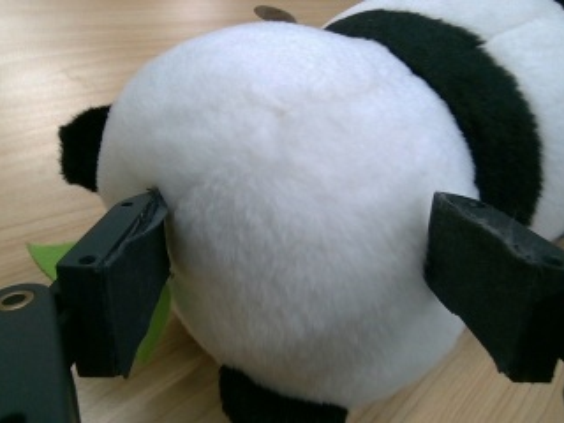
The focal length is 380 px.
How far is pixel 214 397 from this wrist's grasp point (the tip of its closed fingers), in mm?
76

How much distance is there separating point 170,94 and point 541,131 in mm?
122

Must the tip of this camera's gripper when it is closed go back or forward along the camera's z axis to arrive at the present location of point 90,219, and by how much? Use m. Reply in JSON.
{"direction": "forward", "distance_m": 0.065}

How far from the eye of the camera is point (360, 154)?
0.104 metres

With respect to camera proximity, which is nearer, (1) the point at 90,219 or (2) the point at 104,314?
(2) the point at 104,314

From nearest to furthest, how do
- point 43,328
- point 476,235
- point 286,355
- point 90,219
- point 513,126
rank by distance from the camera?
point 43,328, point 476,235, point 286,355, point 513,126, point 90,219

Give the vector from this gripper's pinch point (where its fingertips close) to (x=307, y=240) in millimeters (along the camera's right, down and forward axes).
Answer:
(4, 0, -17)

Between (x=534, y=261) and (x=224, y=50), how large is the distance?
0.094m

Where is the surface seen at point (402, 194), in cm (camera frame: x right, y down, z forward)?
(3.2, -0.5, 10.5)

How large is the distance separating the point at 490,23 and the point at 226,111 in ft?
0.340

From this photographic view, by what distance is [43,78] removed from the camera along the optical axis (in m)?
0.236

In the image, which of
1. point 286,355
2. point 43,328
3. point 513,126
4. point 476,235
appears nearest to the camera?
point 43,328

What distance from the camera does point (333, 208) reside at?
9.9cm

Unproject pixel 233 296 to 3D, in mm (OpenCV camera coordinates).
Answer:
(-13, 23, 102)

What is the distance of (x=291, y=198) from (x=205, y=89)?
40 millimetres

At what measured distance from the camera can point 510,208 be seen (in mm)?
133

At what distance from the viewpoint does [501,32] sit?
0.138m

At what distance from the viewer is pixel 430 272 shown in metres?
0.093

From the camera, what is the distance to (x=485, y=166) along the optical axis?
0.419ft

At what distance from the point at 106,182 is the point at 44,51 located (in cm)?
19.9

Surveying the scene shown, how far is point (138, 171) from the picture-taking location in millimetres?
112

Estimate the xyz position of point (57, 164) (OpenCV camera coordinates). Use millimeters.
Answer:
(-119, -25, 194)

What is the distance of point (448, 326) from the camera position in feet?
0.389

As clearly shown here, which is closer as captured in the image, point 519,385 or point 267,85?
point 267,85

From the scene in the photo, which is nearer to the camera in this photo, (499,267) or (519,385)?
(499,267)

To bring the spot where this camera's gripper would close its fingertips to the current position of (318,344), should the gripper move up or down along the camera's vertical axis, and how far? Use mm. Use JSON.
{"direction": "down", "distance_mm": 28}
